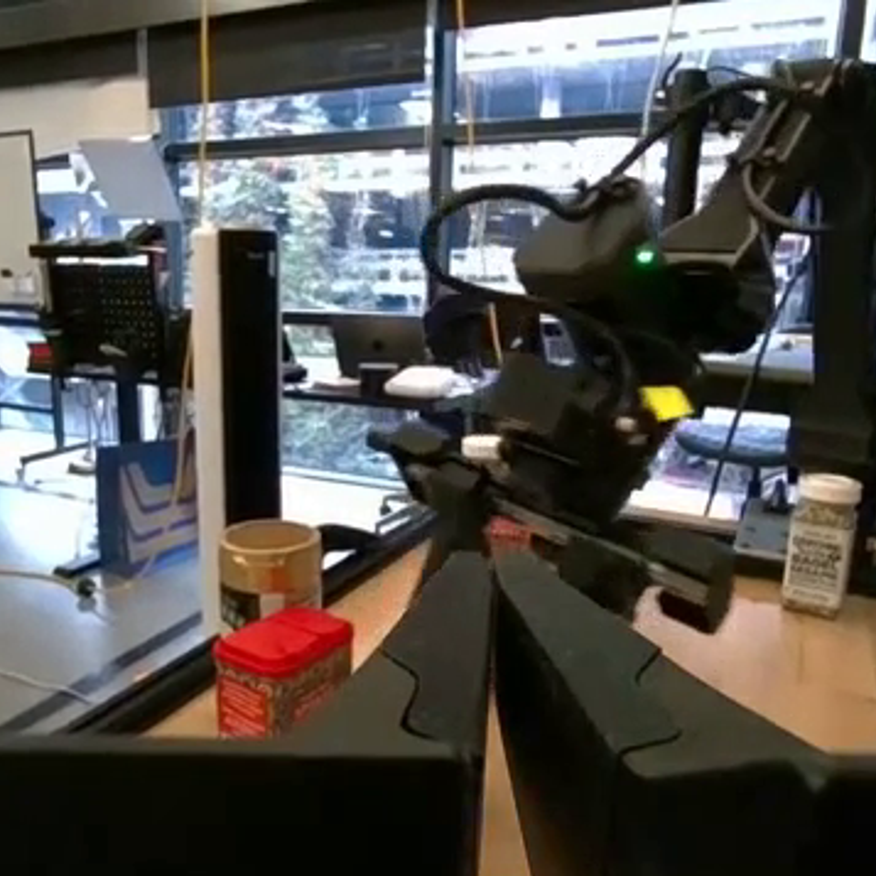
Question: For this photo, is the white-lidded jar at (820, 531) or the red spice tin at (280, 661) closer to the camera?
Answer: The red spice tin.

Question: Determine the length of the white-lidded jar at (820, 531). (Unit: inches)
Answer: 4.4in.

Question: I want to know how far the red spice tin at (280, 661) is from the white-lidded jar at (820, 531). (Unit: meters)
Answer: 0.463m.

